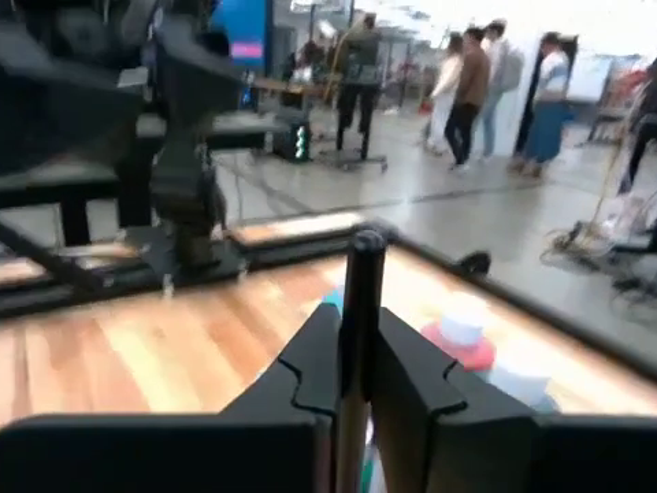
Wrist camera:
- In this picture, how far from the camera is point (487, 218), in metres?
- ~3.955 m.
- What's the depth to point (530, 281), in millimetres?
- ~2845 mm.
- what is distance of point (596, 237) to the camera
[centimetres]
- ~348.6 cm.
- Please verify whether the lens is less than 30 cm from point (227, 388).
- No.
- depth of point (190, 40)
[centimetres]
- ~23.3 cm.
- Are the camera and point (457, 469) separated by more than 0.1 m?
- No.
